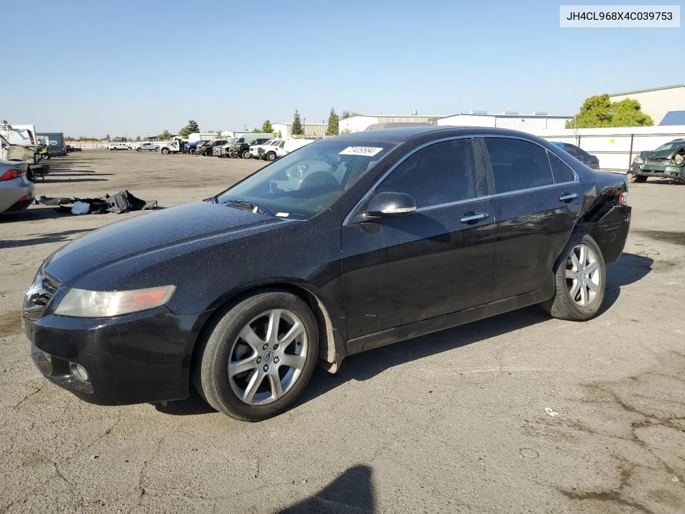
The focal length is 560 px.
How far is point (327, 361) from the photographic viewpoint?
3.53 meters

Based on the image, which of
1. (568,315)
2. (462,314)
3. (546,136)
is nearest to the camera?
(462,314)

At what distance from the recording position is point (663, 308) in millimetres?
5289

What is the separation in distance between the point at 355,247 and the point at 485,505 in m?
1.60

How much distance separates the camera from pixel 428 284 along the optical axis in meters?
3.75

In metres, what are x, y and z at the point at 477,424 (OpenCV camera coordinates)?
(0.77, 0.96, 3.20)

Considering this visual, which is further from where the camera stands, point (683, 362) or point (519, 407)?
point (683, 362)

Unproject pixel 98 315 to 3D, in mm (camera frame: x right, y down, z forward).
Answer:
(-1246, 300, 2850)

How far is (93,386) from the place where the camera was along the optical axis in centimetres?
289

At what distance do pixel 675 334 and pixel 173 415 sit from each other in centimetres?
399

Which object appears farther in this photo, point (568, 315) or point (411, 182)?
point (568, 315)

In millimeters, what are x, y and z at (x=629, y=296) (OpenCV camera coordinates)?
(2915, 400, 5672)

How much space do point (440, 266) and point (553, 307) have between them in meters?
1.54

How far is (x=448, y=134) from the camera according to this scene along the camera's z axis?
4.12 meters

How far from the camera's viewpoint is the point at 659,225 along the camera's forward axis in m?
10.1

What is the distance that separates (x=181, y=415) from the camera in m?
3.33

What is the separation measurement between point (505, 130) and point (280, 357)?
2.70 m

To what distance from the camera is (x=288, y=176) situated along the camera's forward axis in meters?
4.27

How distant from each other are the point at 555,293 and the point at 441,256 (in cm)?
145

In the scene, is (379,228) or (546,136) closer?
(379,228)

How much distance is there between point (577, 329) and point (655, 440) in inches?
69.8

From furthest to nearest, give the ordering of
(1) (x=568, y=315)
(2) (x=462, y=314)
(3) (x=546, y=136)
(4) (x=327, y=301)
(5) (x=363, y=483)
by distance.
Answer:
(3) (x=546, y=136) → (1) (x=568, y=315) → (2) (x=462, y=314) → (4) (x=327, y=301) → (5) (x=363, y=483)

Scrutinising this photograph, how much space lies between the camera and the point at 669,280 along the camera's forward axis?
6.24 metres
